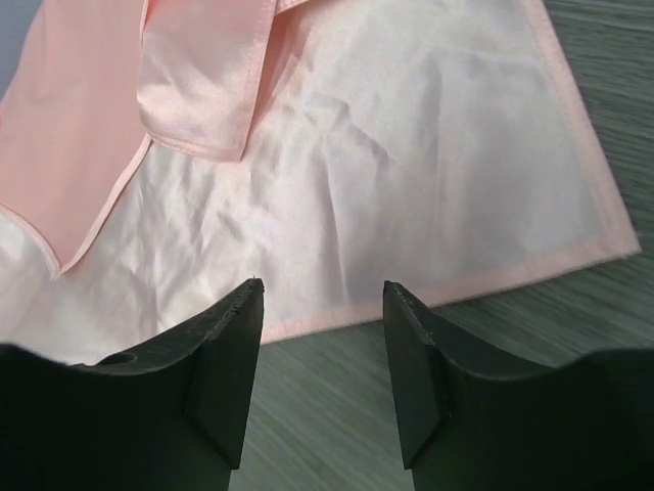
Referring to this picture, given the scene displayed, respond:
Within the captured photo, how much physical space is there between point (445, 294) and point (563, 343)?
0.044 metres

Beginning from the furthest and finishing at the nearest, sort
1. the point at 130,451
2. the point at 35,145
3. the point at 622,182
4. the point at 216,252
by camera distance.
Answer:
the point at 35,145, the point at 216,252, the point at 622,182, the point at 130,451

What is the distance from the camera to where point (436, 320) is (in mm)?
105

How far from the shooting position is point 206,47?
0.224 m

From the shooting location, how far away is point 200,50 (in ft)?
0.740

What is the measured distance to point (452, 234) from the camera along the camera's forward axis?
0.534 ft

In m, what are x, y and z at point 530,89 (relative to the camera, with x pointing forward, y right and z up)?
(0.155, 0.079, 0.061)

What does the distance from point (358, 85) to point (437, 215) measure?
2.96 inches

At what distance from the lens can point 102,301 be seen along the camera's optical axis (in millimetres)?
264

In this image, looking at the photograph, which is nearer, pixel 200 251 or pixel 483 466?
pixel 483 466

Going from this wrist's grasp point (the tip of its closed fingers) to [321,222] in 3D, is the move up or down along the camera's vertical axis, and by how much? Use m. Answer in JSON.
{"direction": "up", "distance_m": 0.029}

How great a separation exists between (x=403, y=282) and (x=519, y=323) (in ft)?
0.155

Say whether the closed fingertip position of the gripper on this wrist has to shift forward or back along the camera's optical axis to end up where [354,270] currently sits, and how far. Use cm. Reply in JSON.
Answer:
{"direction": "forward", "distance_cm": 3.2}

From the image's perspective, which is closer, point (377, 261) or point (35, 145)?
point (377, 261)

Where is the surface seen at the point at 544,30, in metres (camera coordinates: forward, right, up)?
(0.155, 0.084, 0.084)

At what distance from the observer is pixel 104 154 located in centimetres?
28.1

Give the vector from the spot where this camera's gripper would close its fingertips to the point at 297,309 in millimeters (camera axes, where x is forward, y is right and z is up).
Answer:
(43, -12, -13)

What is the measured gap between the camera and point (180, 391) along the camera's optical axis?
0.066 metres

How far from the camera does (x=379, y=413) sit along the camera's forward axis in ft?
0.552

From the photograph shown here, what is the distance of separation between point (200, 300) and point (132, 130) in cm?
13.3

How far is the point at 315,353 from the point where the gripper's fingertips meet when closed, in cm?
4.9

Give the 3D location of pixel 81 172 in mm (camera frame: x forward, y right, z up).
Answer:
(292, -182, 53)

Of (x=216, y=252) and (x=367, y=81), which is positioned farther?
(x=216, y=252)

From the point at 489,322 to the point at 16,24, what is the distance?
46.3 centimetres

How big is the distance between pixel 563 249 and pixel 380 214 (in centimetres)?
7.3

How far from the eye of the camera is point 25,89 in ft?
1.136

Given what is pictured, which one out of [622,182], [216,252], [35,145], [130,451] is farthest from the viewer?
[35,145]
